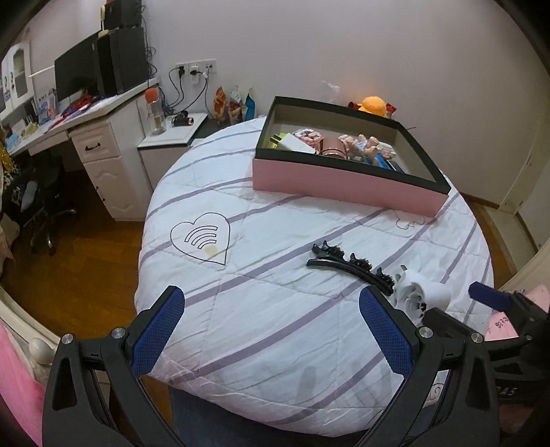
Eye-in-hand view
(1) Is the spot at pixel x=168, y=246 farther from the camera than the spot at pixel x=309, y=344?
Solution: yes
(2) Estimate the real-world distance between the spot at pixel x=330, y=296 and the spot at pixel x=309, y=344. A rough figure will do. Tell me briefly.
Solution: The distance is about 0.05m.
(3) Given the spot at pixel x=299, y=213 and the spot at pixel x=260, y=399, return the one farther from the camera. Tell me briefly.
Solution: The spot at pixel x=299, y=213 is more distant.
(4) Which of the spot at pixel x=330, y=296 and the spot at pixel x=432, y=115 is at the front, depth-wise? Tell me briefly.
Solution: The spot at pixel x=330, y=296 sits closer.
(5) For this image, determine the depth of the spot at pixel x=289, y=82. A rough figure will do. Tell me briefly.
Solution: 0.99m.
